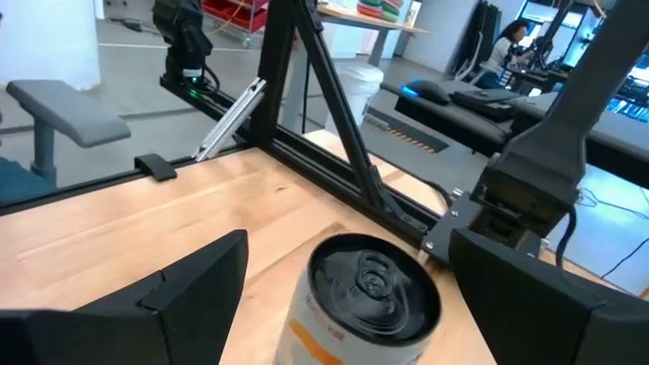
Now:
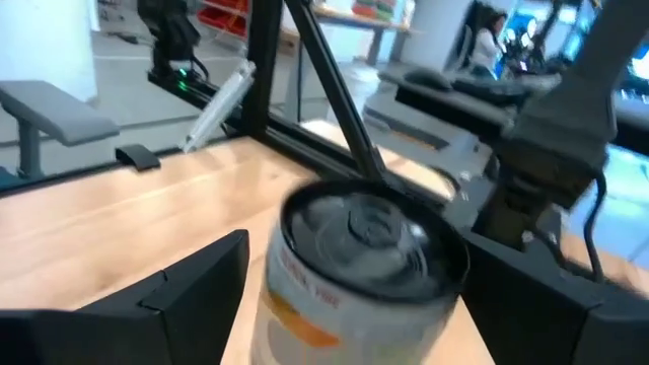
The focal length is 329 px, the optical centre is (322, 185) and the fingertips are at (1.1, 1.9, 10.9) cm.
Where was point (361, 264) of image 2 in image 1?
[362, 309]
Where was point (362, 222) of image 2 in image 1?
[365, 276]
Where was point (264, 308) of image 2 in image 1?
[290, 332]
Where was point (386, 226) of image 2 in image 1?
[383, 280]
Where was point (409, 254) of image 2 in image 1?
[397, 302]
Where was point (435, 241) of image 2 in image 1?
[419, 290]
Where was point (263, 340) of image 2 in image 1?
[287, 354]
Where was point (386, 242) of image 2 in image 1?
[382, 293]
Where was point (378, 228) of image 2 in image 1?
[377, 281]
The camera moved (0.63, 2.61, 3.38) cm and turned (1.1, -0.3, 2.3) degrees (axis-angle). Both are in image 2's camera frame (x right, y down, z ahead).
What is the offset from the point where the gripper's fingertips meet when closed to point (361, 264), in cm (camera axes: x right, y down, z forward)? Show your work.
Same point in image 1: (362, 309)
Lens distortion: small
With the camera's turn undone = (362, 309) rotated by (-1.1, 0.3, -2.3) degrees = (369, 315)
Shift in y = 315 - 264 = 51 px
Pixels from centre = 315 - 185 = 130 px
Depth = (focal length * move down - pixels from centre * move ahead) / shift = (329 * 2.61 - 130 * 3.38) / 51 = (858.69 - 439.4) / 51 = 419.29 / 51 = 8.2 cm
Right of the camera = (x - centre x) * depth / focal length = (361 - 322) * 8.2 / 329 = 1.0 cm
Down from the camera = (y - centre y) * depth / focal length = (264 - 185) * 8.2 / 329 = 2.0 cm
Offset = (right, down, depth) - fingertips = (1.0, 2.0, 8.2) - (1.1, 1.9, 10.9) = (-0.1, 0.1, -2.7) cm
Between the fingers? maybe
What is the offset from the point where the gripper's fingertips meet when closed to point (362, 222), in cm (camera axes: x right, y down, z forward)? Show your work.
Same point in image 1: (365, 276)
Lens distortion: small
With the camera's turn undone = (365, 276) rotated by (-1.1, 0.3, -2.3) degrees = (371, 281)
Shift in y = 281 - 222 = 59 px
Pixels from centre = 281 - 185 = 96 px
Depth = (focal length * move down - pixels from centre * move ahead) / shift = (329 * 2.61 - 96 * 3.38) / 59 = (858.69 - 324.48) / 59 = 534.21 / 59 = 9.1 cm
Right of the camera = (x - centre x) * depth / focal length = (362 - 322) * 9.1 / 329 = 1.1 cm
Down from the camera = (y - centre y) * depth / focal length = (222 - 185) * 9.1 / 329 = 1.0 cm
Offset = (right, down, depth) - fingertips = (1.1, 1.0, 9.1) - (1.1, 1.9, 10.9) = (0.0, -0.9, -1.8) cm
Between the fingers? maybe
